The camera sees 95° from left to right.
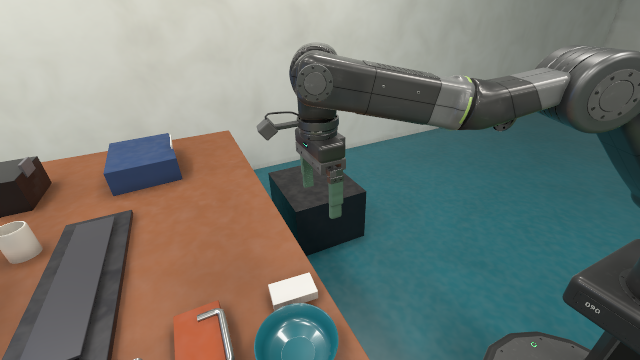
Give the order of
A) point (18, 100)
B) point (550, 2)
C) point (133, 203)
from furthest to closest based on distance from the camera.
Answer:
point (550, 2), point (18, 100), point (133, 203)

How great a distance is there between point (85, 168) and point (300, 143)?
127.0 cm

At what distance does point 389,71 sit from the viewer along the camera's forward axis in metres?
0.362

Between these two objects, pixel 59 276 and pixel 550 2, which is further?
pixel 550 2

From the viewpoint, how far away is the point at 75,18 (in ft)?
6.372

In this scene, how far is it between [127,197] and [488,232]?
2105 millimetres

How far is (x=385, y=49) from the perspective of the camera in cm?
302.3

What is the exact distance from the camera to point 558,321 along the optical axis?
1.427 meters

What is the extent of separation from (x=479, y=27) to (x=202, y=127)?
10.795 ft

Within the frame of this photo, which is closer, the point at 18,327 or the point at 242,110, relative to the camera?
the point at 18,327

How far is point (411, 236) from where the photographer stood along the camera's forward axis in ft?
6.577

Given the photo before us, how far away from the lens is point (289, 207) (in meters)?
1.787

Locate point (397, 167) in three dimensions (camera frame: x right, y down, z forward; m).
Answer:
(0.768, -0.124, 2.910)

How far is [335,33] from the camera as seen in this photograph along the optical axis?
272.9cm

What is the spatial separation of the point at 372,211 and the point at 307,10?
5.921 feet

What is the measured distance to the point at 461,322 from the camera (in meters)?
1.439

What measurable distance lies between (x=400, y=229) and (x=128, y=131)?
2246 millimetres

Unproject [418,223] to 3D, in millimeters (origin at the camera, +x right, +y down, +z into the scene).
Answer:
(713, 315, 2126)

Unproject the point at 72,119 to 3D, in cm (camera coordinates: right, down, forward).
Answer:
(-182.5, -44.6, 216.5)

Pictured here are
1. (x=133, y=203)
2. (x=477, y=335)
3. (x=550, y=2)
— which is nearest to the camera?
(x=133, y=203)

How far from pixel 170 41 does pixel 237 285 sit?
2.203m

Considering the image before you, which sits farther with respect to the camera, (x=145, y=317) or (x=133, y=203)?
(x=133, y=203)

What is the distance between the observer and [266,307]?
2.110 ft
